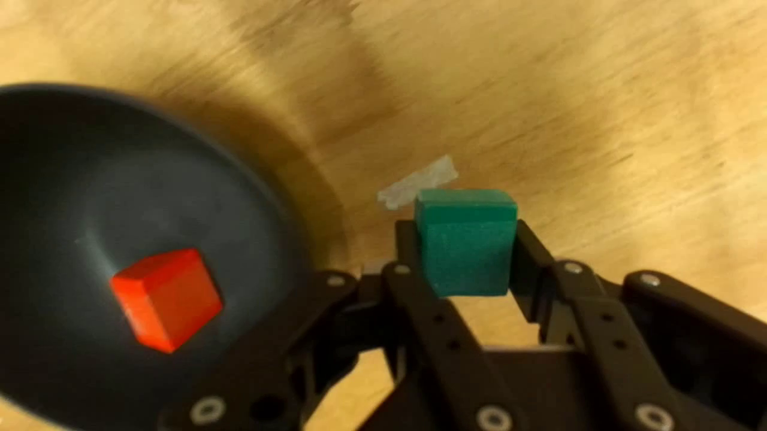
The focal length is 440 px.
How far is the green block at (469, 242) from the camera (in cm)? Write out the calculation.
Physical size ≈ 3.2 cm
Edges: (420, 242), (514, 242)
Size in pixels = 514 - 420 = 94 px
Depth = focal length × physical size / size in pixels = 440 × 3.2 / 94 = 15.0 cm
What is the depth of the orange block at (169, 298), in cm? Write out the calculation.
Physical size ≈ 4.8 cm
Edges: (148, 256), (190, 337)
Size in pixels = √((190 - 148)² + (337 - 256)²) = 91 px
Depth = focal length × physical size / size in pixels = 440 × 4.8 / 91 = 23.2 cm
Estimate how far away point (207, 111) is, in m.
0.211
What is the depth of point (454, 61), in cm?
19.8
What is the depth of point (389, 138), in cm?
21.3
